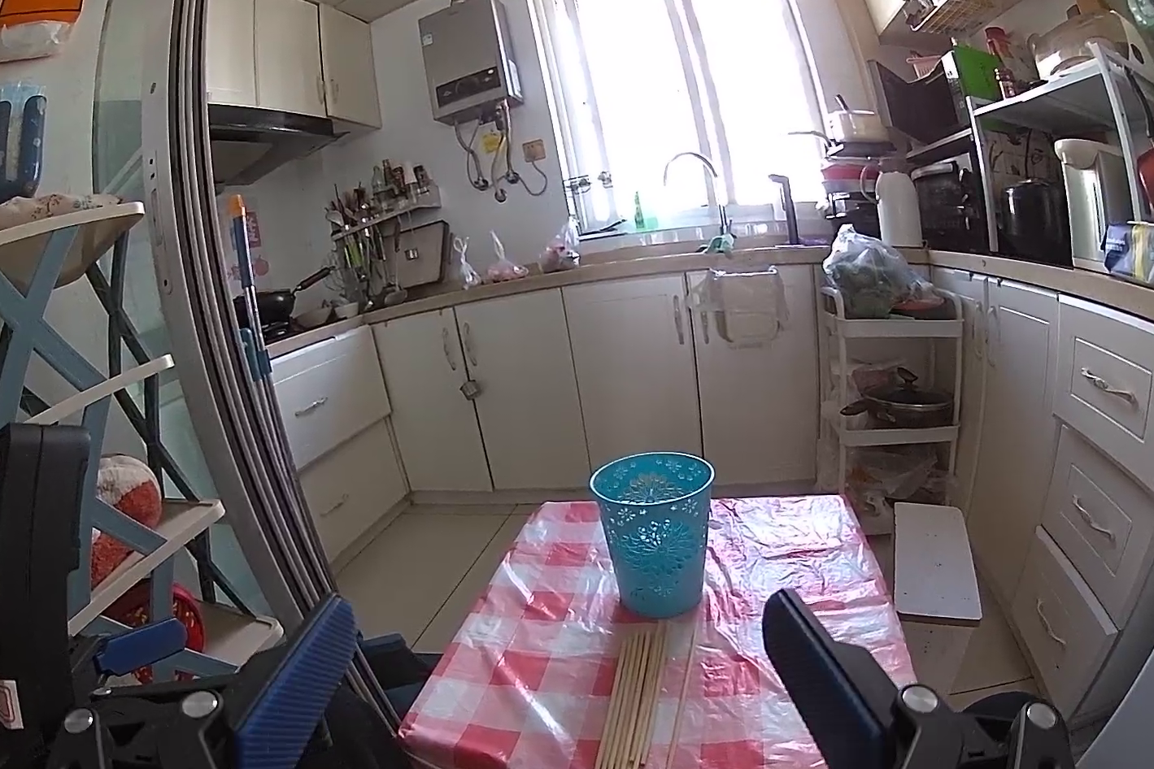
Input: Which is the far one, the shelf rack seen at (x=842, y=330) or the turquoise basket?
Output: The shelf rack, it's more distant.
Input: how long the turquoise basket in real life
Output: Looks like 0.195 m.
Input: Jaw opening for the turquoise basket?
Output: The turquoise basket: about 0.109 m.
